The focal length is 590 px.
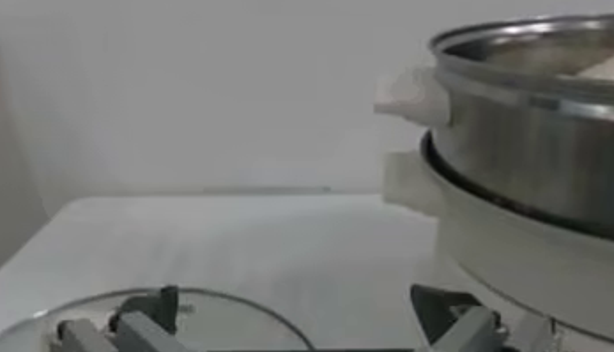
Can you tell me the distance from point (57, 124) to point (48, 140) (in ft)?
0.086

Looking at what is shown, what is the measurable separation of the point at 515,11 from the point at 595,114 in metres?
0.423

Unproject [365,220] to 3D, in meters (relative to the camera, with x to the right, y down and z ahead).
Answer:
(0.063, 0.049, 0.658)

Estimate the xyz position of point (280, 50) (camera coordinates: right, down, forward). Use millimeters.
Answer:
(-32, -146, 676)

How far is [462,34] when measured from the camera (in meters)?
0.442

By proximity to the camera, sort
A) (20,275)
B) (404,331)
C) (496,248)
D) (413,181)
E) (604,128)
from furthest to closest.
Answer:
(20,275) → (404,331) → (413,181) → (496,248) → (604,128)

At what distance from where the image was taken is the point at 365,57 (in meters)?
0.677

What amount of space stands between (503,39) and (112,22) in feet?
1.446

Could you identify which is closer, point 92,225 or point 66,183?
point 92,225

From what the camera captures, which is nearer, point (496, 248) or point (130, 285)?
point (496, 248)

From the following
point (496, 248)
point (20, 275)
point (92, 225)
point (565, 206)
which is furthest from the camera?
point (92, 225)

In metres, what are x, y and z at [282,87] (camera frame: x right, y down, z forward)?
(-0.031, -0.105, 0.692)

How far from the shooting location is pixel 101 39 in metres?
0.677

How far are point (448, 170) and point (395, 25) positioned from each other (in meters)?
0.345

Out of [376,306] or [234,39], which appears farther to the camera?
[234,39]

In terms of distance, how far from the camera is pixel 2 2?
2.176 ft

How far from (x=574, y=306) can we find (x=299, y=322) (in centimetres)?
22.6

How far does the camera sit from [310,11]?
660mm

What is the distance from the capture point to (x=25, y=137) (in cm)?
72.2

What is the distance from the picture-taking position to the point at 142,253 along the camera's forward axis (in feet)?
1.942

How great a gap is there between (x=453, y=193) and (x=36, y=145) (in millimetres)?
580

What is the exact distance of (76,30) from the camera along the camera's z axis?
26.52 inches

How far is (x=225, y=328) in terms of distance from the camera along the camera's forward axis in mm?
461
